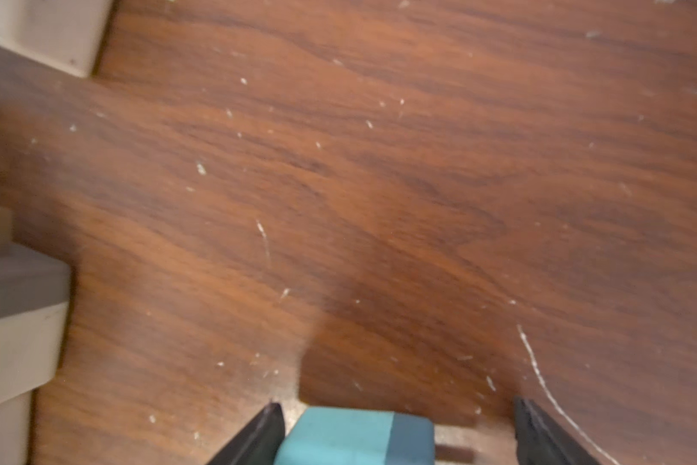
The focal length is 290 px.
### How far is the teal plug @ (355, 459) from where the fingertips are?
About 0.8 inches.

